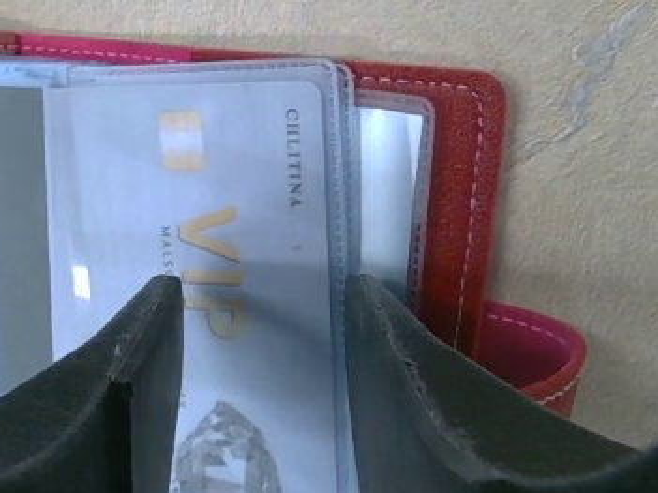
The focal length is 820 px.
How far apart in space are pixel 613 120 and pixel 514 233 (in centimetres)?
2.5

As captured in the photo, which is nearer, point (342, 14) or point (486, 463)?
point (486, 463)

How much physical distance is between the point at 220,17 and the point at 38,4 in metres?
0.042

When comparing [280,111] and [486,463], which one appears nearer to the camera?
[486,463]

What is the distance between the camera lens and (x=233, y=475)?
0.559ft

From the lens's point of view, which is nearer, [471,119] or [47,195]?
[471,119]

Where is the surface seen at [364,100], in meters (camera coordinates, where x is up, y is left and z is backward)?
(0.026, -0.006, -0.146)

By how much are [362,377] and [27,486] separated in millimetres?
68

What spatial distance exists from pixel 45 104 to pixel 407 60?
0.073 meters

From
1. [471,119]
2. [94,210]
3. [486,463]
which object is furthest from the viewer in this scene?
[94,210]

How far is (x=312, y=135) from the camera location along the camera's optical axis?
0.147 meters

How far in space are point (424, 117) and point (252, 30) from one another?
0.121ft

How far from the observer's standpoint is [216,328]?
162 mm

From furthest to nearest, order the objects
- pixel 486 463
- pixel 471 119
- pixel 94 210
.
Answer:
1. pixel 94 210
2. pixel 471 119
3. pixel 486 463

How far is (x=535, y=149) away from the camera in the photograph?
14.2cm

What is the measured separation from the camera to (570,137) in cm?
14.0

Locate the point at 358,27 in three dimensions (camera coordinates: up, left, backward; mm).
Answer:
(39, -5, -145)

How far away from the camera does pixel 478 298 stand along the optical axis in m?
0.151

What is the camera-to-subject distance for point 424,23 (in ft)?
0.464

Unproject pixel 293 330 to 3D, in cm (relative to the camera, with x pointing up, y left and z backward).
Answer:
(-1.6, 0.7, -16.0)

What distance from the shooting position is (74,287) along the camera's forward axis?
0.550 ft

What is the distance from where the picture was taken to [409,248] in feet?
0.498
